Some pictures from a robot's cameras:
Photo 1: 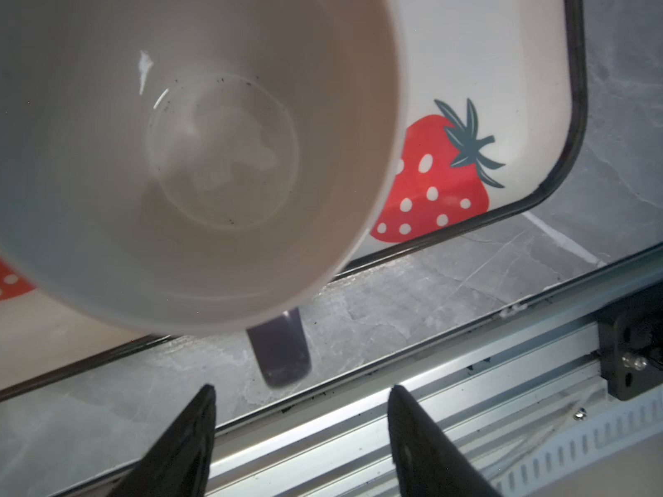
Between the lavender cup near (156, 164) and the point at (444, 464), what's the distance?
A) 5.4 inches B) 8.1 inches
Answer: A
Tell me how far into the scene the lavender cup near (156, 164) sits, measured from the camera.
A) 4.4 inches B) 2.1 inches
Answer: A
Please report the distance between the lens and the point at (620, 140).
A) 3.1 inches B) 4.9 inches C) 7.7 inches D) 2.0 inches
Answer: C
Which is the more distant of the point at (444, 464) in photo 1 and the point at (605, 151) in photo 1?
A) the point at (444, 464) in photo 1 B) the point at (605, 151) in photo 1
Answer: B
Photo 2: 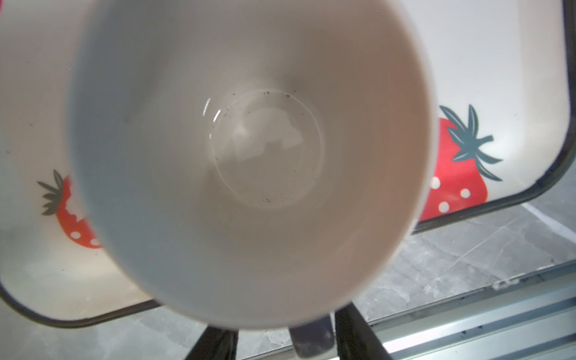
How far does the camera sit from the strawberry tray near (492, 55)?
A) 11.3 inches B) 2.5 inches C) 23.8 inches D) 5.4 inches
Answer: D
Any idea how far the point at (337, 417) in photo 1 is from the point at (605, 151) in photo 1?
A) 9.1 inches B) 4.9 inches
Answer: A
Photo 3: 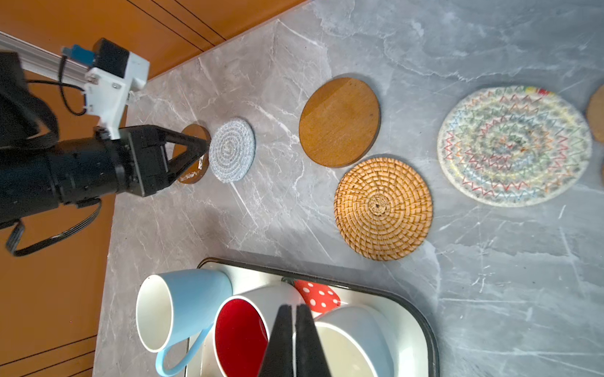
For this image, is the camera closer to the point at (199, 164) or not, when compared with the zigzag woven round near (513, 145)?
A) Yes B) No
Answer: B
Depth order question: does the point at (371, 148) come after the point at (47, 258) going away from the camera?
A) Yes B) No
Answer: B
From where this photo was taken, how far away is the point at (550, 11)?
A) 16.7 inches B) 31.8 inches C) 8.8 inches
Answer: C
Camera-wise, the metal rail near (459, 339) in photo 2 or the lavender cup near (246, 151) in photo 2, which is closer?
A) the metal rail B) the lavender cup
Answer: B
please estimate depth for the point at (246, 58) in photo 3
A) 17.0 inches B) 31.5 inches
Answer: A
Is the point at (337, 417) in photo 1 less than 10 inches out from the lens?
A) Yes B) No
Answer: A
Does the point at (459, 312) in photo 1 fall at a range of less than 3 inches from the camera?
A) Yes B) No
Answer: B
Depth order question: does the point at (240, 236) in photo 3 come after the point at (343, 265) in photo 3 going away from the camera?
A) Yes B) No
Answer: A
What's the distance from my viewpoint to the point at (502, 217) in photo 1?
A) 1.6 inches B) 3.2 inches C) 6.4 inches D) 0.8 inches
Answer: C
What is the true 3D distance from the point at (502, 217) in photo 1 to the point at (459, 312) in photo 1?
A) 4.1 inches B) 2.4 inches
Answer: B
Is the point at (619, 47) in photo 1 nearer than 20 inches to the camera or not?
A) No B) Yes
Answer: B
